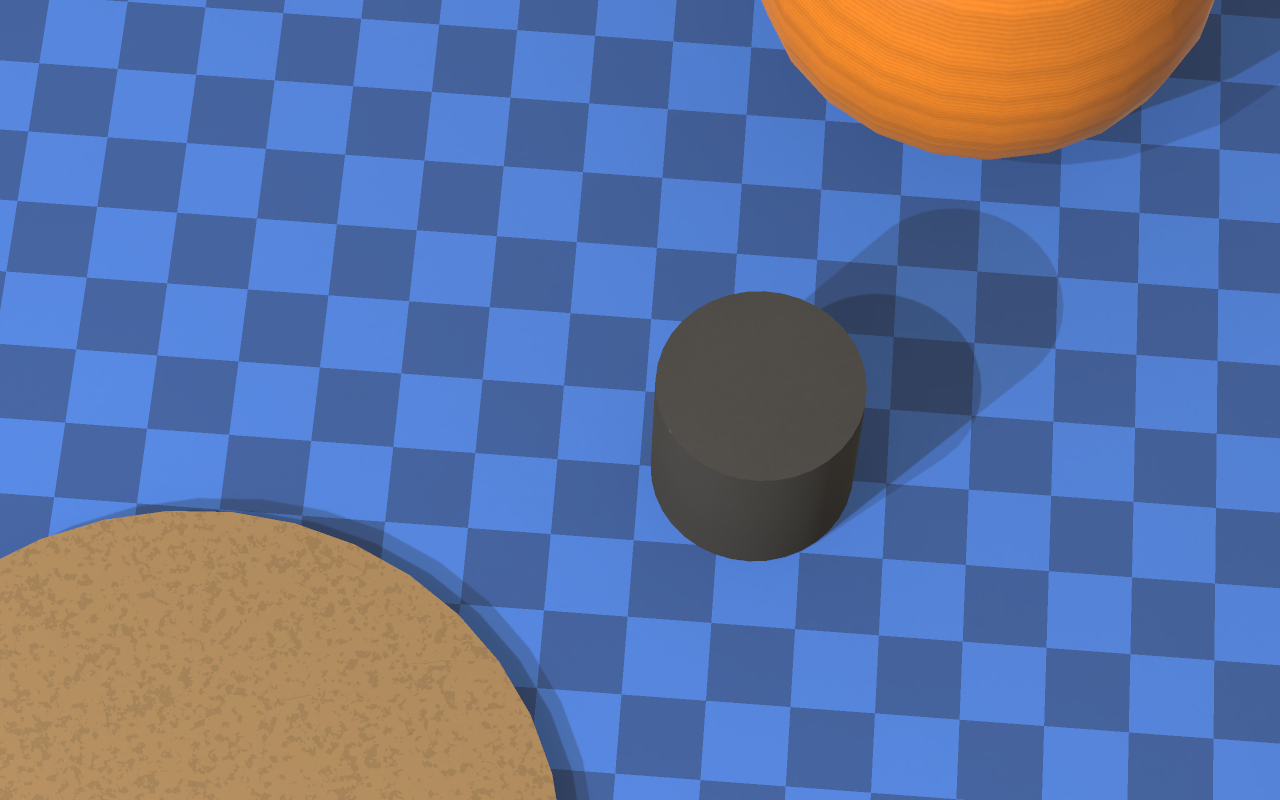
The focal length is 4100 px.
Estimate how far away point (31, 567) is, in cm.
54.4
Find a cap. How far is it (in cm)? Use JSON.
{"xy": [756, 425], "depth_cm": 53.1}
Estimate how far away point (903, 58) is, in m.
0.539
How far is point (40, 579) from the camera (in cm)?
54.3
